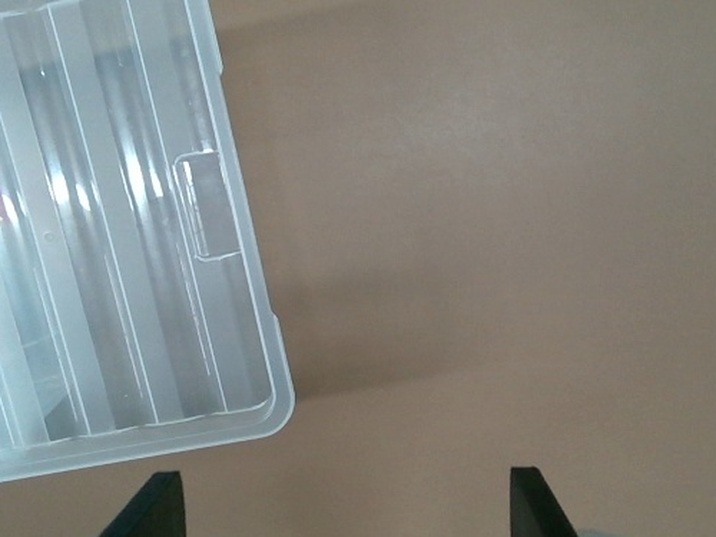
What's the camera's distance to the spot at (365,533)? I need it in centimetres.
Answer:
67.1 centimeters
What's the camera's distance to the spot at (242,119)? I need it in centimetres.
Answer:
61.5 centimeters
What's the camera's distance to the spot at (481,178)? I need it in centimetres.
Answer:
60.6 centimeters
What's the camera's distance to the spot at (660,165)? I need it in centimetres.
Answer:
59.2 centimeters
What's the camera's distance to the spot at (448,235)? I need it in centimetres.
Answer:
61.7 centimeters
What's the camera's distance to the spot at (308,153)? I need it in centimetres.
Answer:
61.5 centimeters
Distance between the spot at (365,533) and the spot at (146,298) please
I need it in centimetres.
Answer:
38.2 centimeters
Could you estimate how far the spot at (146,298) is from the camera? I need it in centimetres.
Answer:
61.6 centimeters
